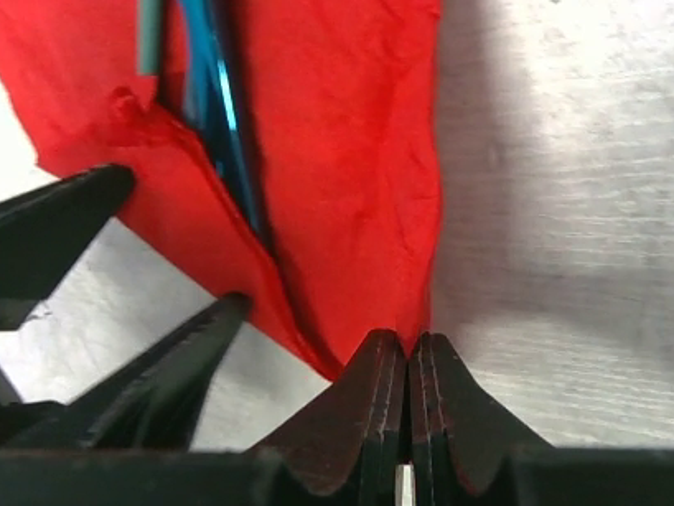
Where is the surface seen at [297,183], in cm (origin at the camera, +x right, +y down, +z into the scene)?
(-1.0, -1.9, 18.2)

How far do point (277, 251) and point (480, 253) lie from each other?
6.7cm

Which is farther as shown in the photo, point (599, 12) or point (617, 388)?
point (617, 388)

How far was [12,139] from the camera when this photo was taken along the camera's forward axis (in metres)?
0.28

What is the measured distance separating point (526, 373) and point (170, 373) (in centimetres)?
10.0

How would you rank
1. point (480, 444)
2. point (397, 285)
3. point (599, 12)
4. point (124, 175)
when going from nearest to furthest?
point (480, 444) → point (599, 12) → point (397, 285) → point (124, 175)

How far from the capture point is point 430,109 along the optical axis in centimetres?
14.7

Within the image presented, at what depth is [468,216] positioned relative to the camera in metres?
0.16

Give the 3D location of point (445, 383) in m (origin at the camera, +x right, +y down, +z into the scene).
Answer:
(0.018, 0.021, 0.104)

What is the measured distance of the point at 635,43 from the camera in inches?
4.60

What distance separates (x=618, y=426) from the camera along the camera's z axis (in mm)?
153

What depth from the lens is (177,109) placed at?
0.20 meters

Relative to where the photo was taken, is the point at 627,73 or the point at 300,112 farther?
the point at 300,112

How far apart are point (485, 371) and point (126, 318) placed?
0.17 metres

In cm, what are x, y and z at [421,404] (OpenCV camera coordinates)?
(1.3, 2.4, 10.1)

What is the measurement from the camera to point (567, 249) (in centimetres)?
14.3

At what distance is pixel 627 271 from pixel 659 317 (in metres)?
0.01

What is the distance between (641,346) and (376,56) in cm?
9.0

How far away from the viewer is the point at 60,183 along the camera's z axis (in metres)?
0.22

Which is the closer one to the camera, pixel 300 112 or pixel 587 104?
pixel 587 104

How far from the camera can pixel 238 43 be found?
0.17 metres

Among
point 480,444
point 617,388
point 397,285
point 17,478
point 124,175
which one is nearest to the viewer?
point 17,478
